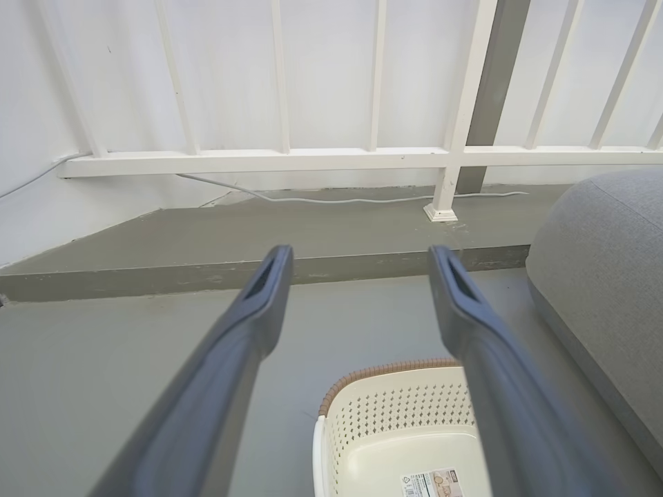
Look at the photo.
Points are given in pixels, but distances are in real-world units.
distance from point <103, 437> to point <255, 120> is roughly 76.2 cm
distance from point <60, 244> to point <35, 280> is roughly 9.7 cm
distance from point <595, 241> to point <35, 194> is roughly 101.2 cm
